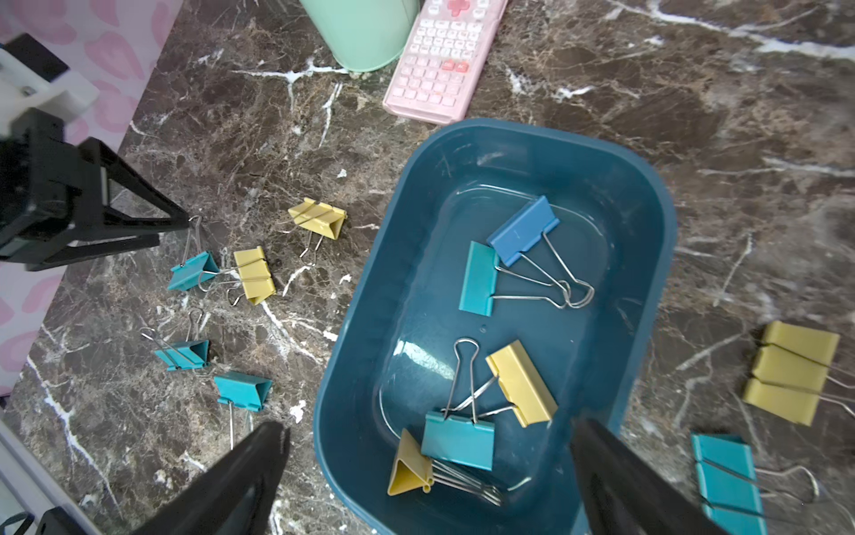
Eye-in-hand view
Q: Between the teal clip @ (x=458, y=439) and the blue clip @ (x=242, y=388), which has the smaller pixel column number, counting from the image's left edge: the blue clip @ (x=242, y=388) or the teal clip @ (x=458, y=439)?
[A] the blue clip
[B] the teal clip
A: [A]
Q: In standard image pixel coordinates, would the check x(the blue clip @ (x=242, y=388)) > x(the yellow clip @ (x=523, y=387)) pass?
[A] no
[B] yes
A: [A]
